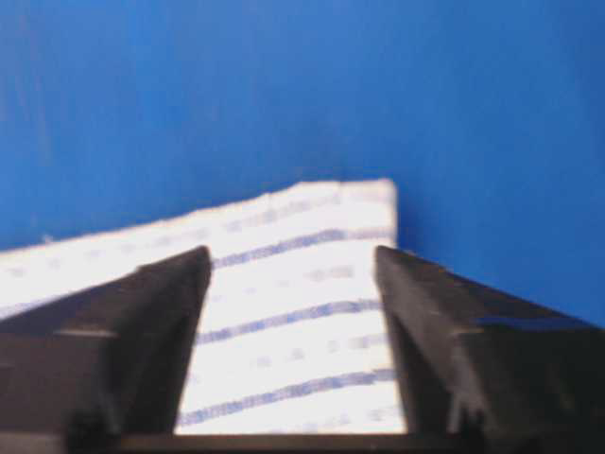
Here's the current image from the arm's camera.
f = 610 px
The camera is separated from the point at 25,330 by 86 millimetres.
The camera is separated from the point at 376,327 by 243 millimetres.
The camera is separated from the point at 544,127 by 269 millimetres.
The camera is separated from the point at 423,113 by 267 millimetres.
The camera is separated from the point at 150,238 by 243 millimetres.
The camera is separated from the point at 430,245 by 256 millimetres.
